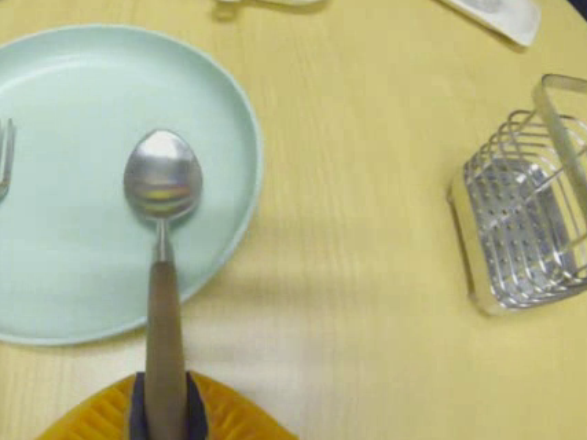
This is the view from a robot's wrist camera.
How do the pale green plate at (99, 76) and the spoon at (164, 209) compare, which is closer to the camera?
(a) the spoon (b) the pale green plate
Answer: a
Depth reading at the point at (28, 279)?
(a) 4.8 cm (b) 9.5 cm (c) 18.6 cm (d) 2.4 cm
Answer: c
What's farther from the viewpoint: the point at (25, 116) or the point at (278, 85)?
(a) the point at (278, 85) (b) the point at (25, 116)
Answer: a
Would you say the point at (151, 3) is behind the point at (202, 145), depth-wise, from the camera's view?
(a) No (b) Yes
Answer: b
